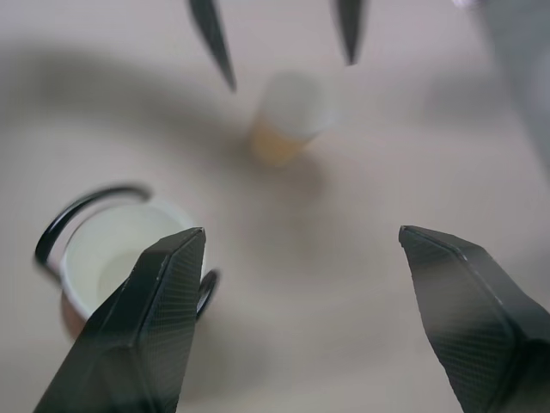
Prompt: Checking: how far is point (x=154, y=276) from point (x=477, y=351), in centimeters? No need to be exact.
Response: 7 cm

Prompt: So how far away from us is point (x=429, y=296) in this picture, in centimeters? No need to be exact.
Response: 9 cm

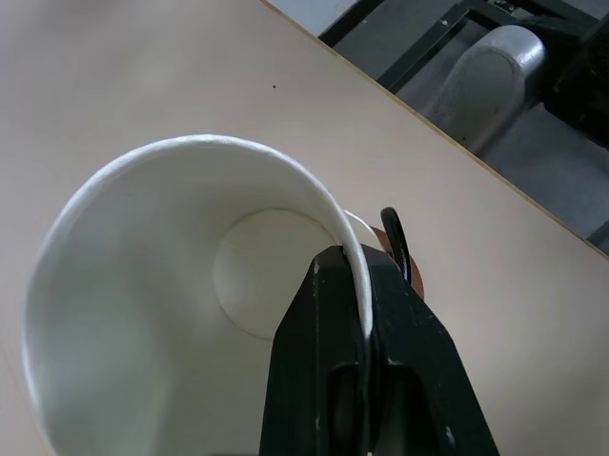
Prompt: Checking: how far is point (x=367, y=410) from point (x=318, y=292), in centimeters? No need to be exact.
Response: 2 cm

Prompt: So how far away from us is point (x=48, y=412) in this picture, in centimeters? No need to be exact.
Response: 7 cm

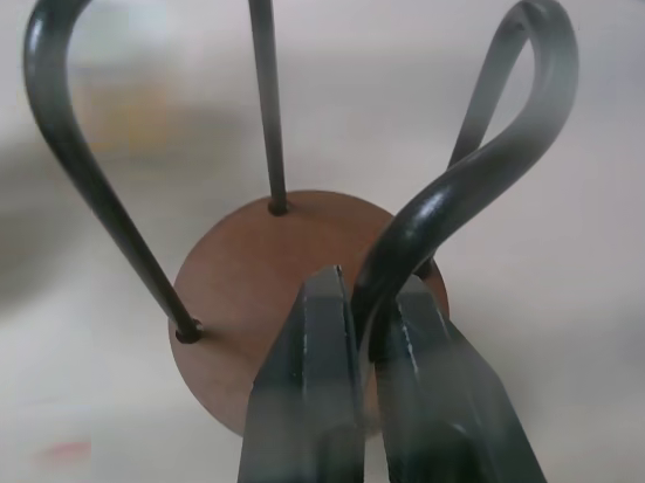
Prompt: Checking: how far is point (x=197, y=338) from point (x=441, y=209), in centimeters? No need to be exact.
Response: 9 cm

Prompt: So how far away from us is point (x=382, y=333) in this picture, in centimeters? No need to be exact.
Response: 8 cm

